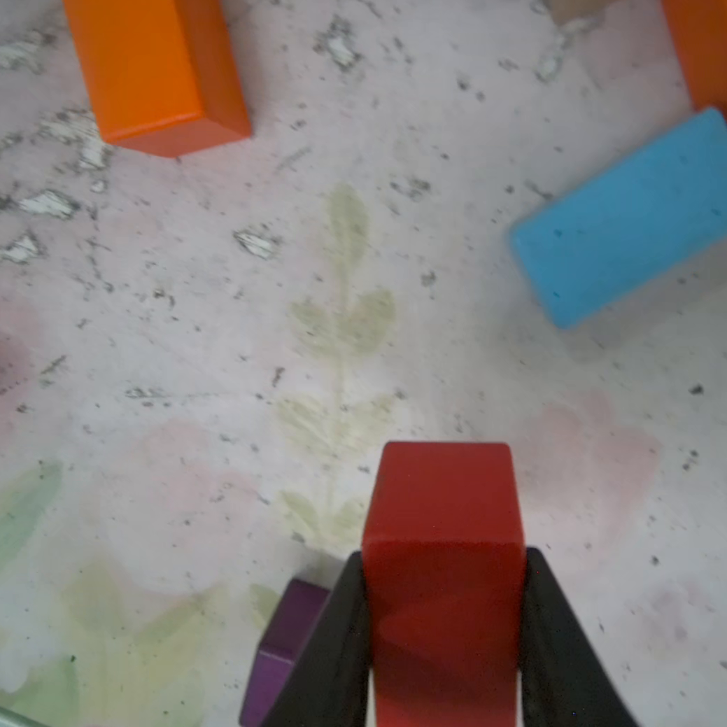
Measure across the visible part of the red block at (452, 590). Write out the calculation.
True size: about 2.8 cm
Opposite edges: (367, 590), (522, 590)
Apparent size = 522 - 367 = 155 px
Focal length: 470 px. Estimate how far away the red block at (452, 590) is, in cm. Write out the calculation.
Depth = focal length * true size / apparent size = 470 * 2.8 / 155 = 8.5 cm
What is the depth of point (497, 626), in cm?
8.6
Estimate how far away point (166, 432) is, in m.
0.167
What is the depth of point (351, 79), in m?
0.146
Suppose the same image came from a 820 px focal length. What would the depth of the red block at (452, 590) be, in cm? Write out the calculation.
Depth = focal length * true size / apparent size = 820 * 2.8 / 155 = 14.8 cm
